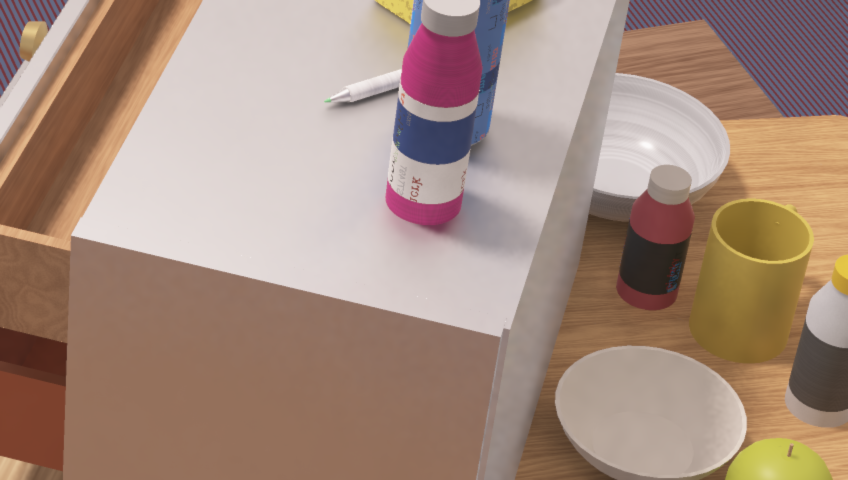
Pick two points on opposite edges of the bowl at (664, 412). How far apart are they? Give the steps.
Real size ~ 12.9 cm
Endpoints: (557, 412), (744, 412)
Apparent size = 744 - 557 = 187 px
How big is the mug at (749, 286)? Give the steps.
Real size ~ 11.8 cm
Endpoints: (732, 361), (769, 201)
Apparent size = sqrt((769 - 732)**2 + (361 - 201)**2) = 164 px
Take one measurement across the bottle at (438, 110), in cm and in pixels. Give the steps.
Real size ~ 4.1 cm
Endpoints: (397, 105), (474, 115)
Apparent size = sqrt((474 - 397)**2 + (115 - 105)**2) = 78 px
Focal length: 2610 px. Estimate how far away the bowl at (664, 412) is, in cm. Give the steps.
Depth = focal length * real size / apparent size = 2610 * 12.9 / 187 = 180.0 cm
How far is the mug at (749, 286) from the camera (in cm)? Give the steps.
Depth = focal length * real size / apparent size = 2610 * 11.8 / 164 = 187.8 cm
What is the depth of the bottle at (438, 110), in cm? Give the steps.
Depth = focal length * real size / apparent size = 2610 * 4.1 / 78 = 137.2 cm
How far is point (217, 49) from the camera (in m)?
1.551
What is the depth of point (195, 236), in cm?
141.3
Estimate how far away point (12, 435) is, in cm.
154.2
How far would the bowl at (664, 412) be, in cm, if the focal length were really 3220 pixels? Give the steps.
Depth = focal length * real size / apparent size = 3220 * 12.9 / 187 = 222.1 cm
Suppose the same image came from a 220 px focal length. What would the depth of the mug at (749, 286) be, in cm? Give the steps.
Depth = focal length * real size / apparent size = 220 * 11.8 / 164 = 15.8 cm
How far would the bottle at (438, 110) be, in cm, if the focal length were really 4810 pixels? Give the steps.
Depth = focal length * real size / apparent size = 4810 * 4.1 / 78 = 252.8 cm
